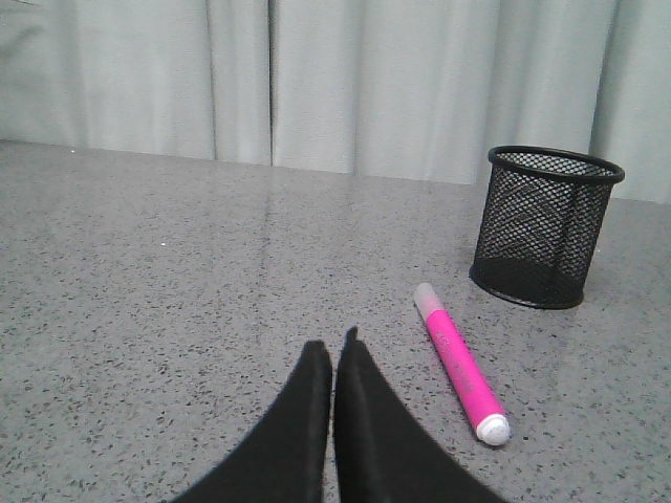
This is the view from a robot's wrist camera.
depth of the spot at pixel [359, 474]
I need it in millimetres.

70 mm

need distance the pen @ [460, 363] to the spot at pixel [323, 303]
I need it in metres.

0.104 m

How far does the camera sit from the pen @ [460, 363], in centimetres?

26.8 cm

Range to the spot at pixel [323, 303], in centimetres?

33.9 cm

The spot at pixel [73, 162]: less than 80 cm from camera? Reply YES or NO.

YES

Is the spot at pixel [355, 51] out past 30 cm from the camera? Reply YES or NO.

YES

